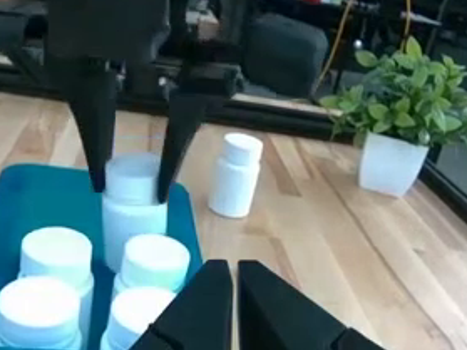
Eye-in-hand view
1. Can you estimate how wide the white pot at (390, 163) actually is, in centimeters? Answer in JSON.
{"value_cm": 6.0}
